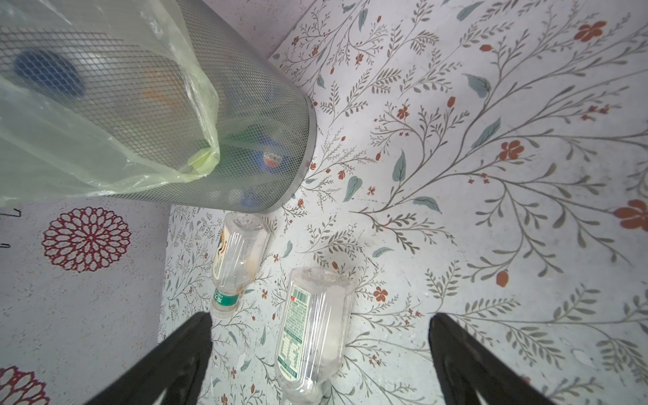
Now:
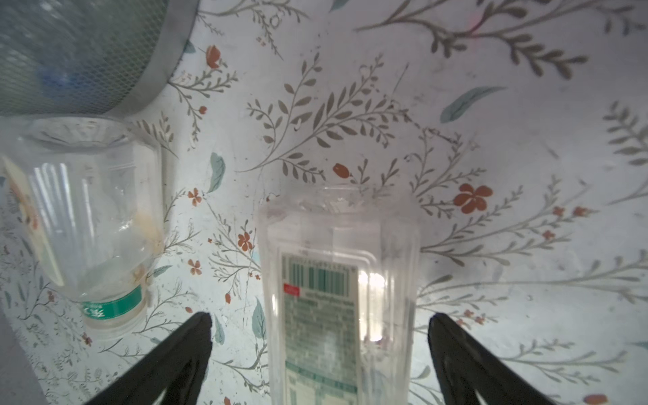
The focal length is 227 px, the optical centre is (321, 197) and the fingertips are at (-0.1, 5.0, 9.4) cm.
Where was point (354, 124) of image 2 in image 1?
[343, 246]
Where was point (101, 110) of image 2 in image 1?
[254, 211]
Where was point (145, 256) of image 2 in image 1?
[245, 280]
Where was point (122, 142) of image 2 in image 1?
[257, 228]
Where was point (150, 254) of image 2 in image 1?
[247, 280]
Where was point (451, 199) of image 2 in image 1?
[372, 292]
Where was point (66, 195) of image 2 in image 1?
[235, 245]
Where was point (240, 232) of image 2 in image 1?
[289, 281]
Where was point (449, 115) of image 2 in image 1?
[375, 255]
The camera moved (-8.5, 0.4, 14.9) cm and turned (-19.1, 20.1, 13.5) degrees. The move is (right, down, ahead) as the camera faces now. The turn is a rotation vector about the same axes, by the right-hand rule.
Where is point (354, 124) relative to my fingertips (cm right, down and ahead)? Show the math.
Same point in image 1: (343, 246)
Lens distortion: small
With the camera's turn undone = (343, 246) rotated by (19.1, -20.1, -13.5) degrees = (264, 173)
Disparity in x = 264 - 354 = -90 px
Pixels from centre = 264 - 321 = -57 px
Depth = (focal length * move right - pixels from centre * move ahead) / disparity = (227 * (-8.5) - (-57) * 14.9) / (-90) = (-1929.5 - (-849.3)) / (-90) = -1080.2 / (-90) = 12.0 cm
Right of the camera ~ 1.7 cm
Down from the camera ~ -3.6 cm
Offset = (right, down, depth) - fingertips = (1.7, -3.6, 12.0) - (-0.1, 5.0, 9.4) = (1.8, -8.6, 2.6) cm
Would the fingertips close on that exact spot? no
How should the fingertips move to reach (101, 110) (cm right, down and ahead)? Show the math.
Same point in image 1: (254, 211)
Lens distortion: small, but non-square pixels can throw off triangulation
Depth by eye ~ 14.7 cm
Right of the camera ~ -14.4 cm
Down from the camera ~ -5.3 cm
Offset = (right, down, depth) - fingertips = (-14.4, -5.3, 14.7) - (-0.1, 5.0, 9.4) = (-14.3, -10.3, 5.3) cm
Would the fingertips close on that exact spot? no
